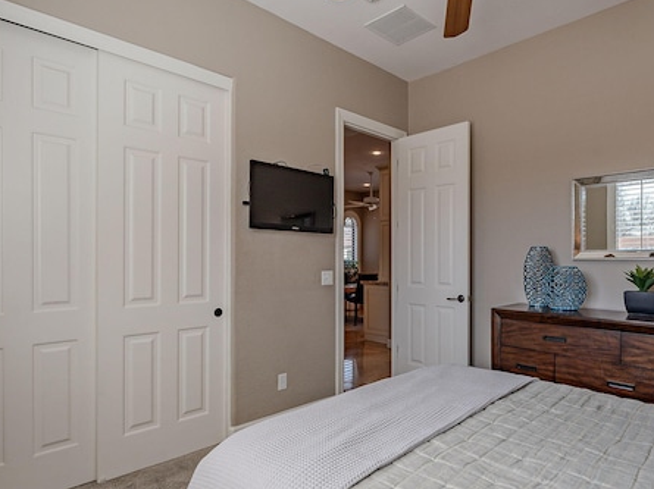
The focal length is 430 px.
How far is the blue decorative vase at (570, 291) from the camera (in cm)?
295.7
